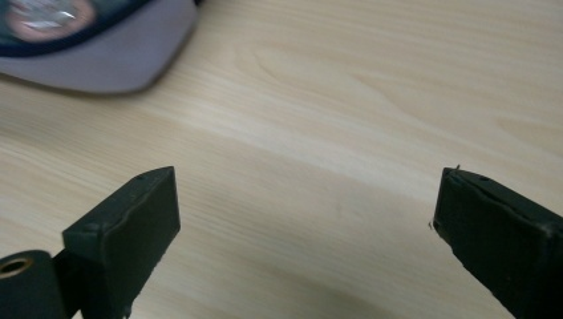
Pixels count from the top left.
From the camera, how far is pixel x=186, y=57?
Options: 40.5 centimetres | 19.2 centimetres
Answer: 19.2 centimetres
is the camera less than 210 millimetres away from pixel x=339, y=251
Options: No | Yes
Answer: Yes
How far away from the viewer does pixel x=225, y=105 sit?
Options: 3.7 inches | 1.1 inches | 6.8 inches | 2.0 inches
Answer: 6.8 inches
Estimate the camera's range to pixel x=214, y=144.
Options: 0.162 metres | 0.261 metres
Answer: 0.162 metres
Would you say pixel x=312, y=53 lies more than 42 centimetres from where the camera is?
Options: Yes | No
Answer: No
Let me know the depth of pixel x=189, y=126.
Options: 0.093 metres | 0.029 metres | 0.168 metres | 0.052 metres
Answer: 0.168 metres
